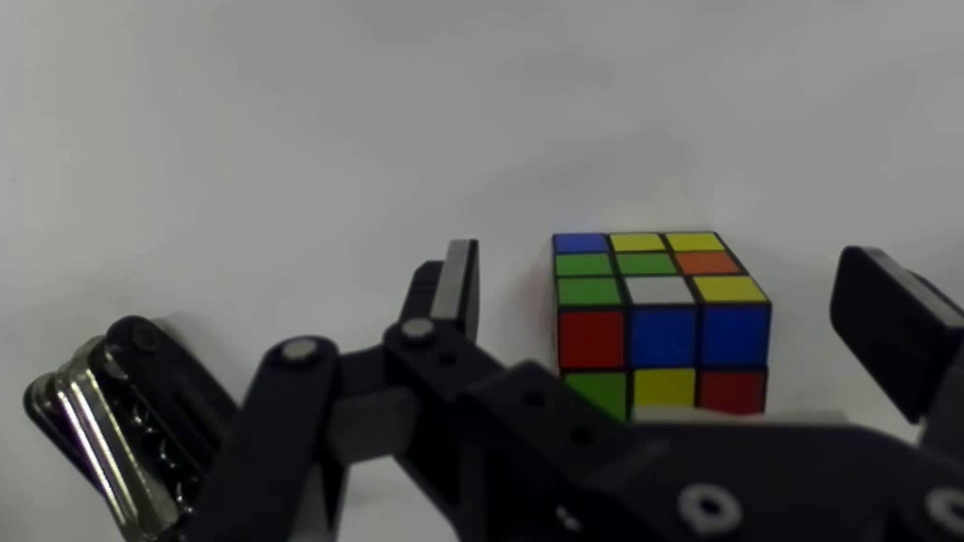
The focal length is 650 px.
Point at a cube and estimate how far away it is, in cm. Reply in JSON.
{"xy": [663, 325], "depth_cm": 16.1}
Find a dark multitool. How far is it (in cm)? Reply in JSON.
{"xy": [146, 419], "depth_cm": 20.8}
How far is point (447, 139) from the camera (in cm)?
20.1
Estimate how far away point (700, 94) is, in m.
0.196
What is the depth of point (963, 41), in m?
0.191
